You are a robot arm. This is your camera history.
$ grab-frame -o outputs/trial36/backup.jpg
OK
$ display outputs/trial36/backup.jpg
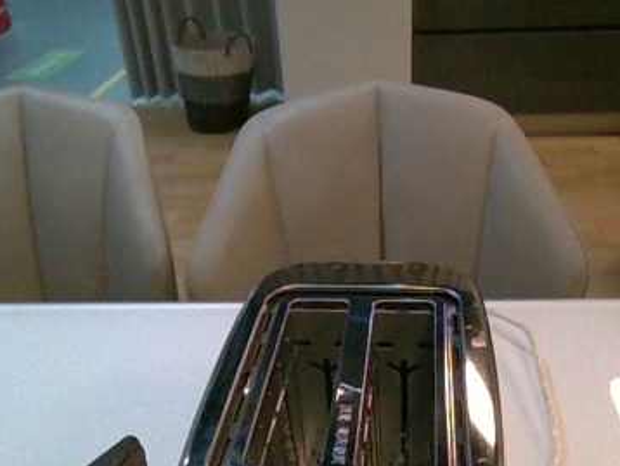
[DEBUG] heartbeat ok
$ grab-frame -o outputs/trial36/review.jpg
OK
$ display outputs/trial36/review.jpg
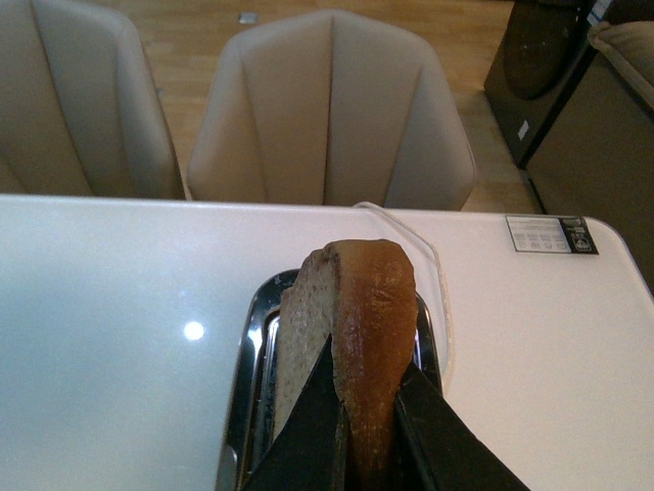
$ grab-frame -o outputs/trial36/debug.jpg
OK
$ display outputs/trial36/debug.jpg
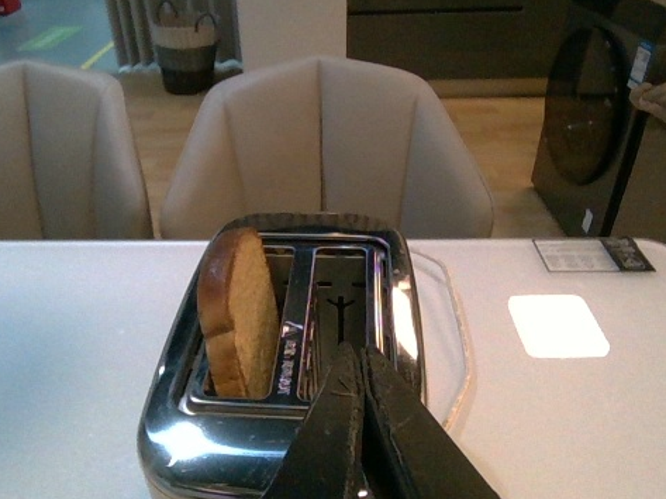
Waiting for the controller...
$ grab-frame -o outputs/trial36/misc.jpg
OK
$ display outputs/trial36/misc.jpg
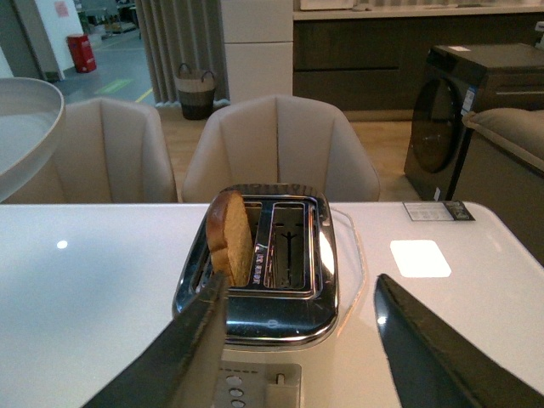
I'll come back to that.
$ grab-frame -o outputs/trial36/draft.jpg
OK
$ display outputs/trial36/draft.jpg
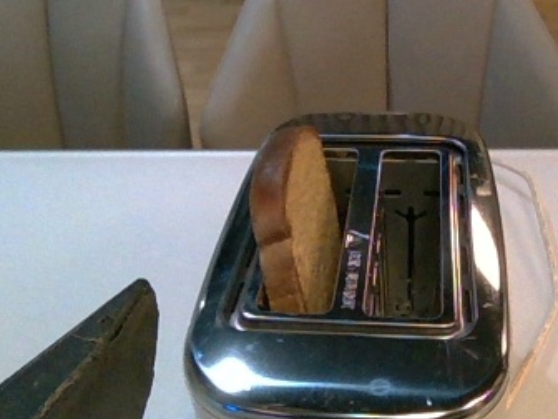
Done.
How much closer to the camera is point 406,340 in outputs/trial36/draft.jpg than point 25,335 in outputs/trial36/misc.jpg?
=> 20.5 cm
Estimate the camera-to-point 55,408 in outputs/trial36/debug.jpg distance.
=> 53.1 cm
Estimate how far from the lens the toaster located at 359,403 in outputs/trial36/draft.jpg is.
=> 27.3 cm
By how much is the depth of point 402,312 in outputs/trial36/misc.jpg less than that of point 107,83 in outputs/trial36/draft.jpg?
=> 90.0 cm
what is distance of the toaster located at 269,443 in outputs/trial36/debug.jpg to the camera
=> 27.0 cm
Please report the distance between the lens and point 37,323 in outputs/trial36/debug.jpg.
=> 62.6 cm
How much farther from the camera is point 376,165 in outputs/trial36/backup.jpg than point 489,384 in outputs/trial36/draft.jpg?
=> 67.5 cm
